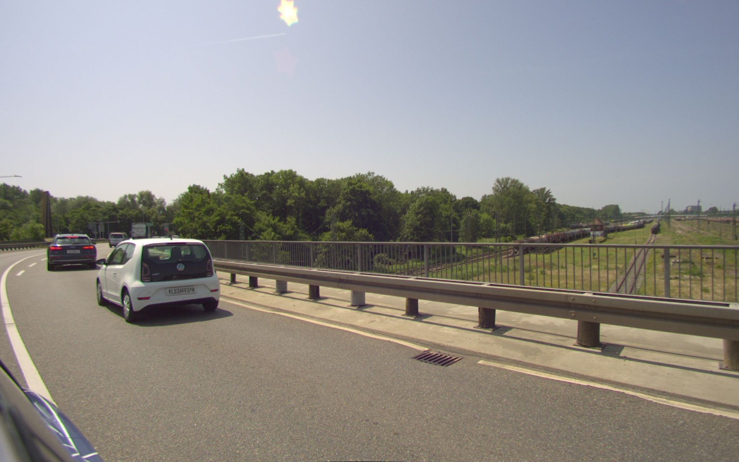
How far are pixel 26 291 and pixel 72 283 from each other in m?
2.08

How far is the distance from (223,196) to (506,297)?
5709cm

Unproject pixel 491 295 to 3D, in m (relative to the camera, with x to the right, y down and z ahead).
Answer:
(17.02, 8.48, 51.32)

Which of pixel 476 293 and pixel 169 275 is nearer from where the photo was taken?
pixel 169 275

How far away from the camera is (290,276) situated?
845cm

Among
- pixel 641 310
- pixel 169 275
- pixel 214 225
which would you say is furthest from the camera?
pixel 214 225

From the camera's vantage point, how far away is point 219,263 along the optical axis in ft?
21.4

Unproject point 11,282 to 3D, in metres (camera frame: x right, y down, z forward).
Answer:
(-12.19, 1.79, 13.31)

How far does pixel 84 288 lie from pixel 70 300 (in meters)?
2.63

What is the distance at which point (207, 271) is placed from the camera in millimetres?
6206

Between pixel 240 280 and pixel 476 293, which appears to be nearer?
pixel 240 280

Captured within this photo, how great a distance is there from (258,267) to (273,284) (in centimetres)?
149

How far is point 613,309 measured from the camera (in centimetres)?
4282

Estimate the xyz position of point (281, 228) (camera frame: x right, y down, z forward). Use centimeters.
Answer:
(-1711, -27, 7984)

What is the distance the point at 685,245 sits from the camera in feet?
19.9

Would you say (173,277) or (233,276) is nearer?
(173,277)

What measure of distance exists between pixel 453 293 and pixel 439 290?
2187mm

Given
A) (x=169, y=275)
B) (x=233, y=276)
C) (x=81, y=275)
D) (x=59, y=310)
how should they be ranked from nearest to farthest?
1. (x=169, y=275)
2. (x=233, y=276)
3. (x=59, y=310)
4. (x=81, y=275)

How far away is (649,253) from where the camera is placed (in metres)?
6.41

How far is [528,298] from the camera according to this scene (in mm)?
47500

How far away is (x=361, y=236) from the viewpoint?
79240 millimetres

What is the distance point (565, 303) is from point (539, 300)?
2954mm

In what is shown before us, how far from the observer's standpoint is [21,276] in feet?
50.9
